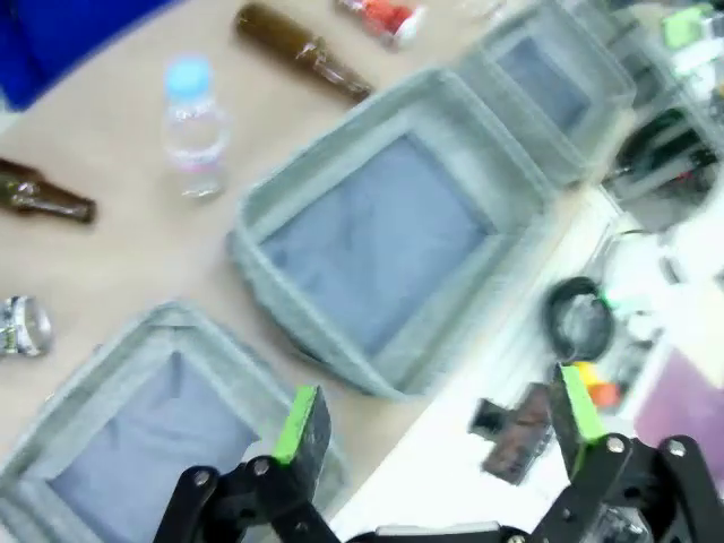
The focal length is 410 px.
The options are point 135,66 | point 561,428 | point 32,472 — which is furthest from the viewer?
point 135,66

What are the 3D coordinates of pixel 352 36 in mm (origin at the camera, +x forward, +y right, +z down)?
(491, -13, -327)

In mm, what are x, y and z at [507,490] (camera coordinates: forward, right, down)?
(574, 235, 344)

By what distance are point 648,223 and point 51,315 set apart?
235.5 cm

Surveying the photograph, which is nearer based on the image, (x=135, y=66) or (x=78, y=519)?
(x=78, y=519)

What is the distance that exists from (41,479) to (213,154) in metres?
0.36

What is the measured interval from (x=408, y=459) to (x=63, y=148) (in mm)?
607

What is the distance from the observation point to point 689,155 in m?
1.41

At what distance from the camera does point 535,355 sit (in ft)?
2.10

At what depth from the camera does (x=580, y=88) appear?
0.58m

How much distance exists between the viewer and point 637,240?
2.164 ft

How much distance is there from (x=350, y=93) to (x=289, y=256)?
20.6cm

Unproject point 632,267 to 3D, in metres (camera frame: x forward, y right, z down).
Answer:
(0.631, 0.491, -0.018)

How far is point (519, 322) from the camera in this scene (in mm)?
646

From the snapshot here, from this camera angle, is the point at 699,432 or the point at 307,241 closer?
the point at 307,241

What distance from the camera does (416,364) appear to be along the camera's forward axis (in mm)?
369

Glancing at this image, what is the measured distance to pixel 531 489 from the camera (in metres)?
0.58

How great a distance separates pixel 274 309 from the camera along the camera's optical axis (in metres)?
0.35

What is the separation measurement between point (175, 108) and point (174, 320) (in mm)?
178

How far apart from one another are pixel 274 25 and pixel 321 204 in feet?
0.75

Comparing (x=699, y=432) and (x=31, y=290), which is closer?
(x=31, y=290)

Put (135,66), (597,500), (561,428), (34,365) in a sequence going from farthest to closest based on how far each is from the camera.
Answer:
1. (135,66)
2. (34,365)
3. (561,428)
4. (597,500)

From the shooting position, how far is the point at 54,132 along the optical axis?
36.2 cm
